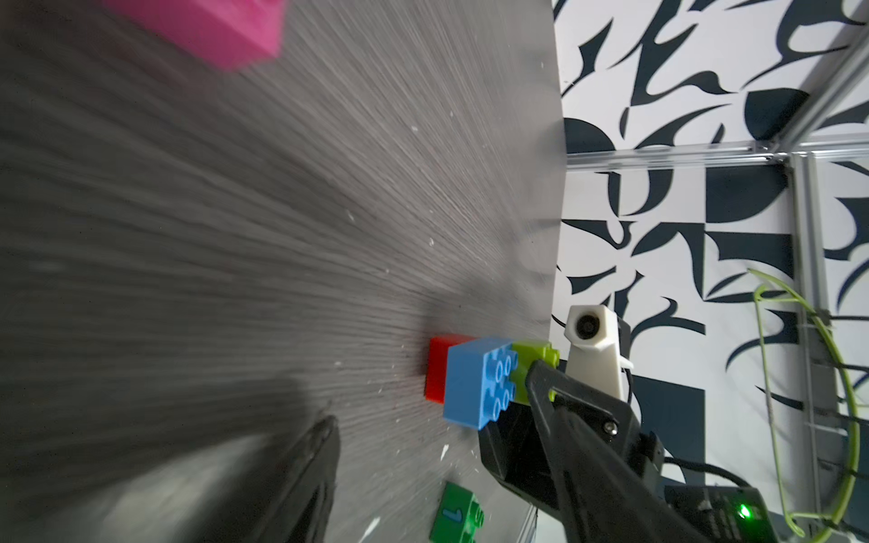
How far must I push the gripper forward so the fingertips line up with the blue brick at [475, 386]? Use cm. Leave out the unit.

3.7

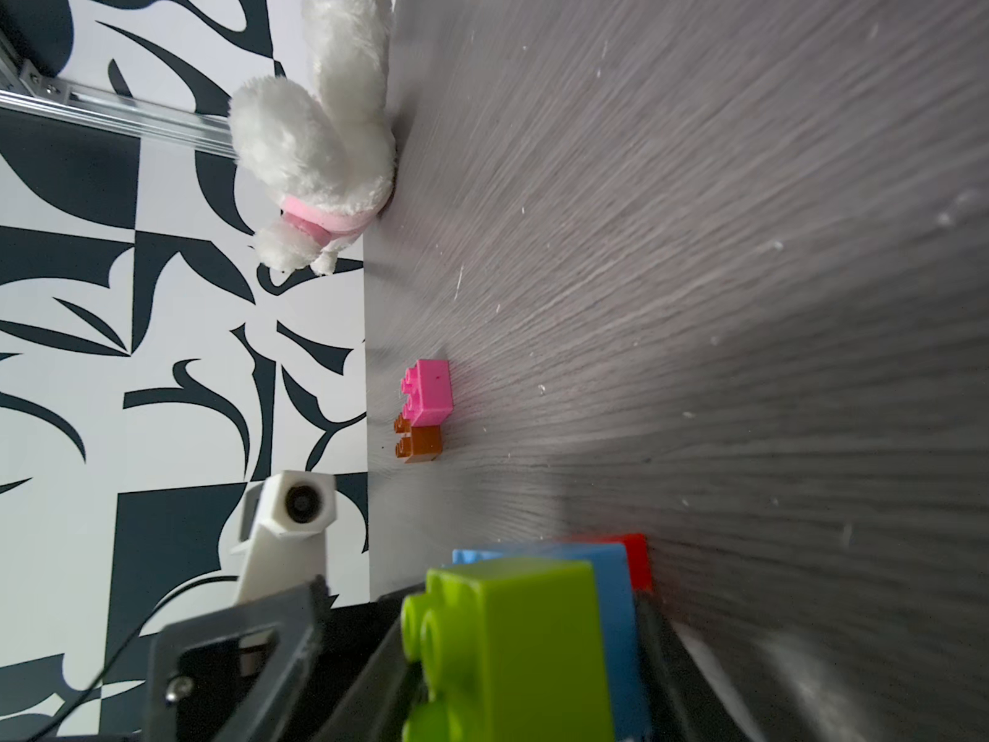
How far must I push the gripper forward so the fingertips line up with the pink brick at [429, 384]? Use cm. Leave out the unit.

15.7

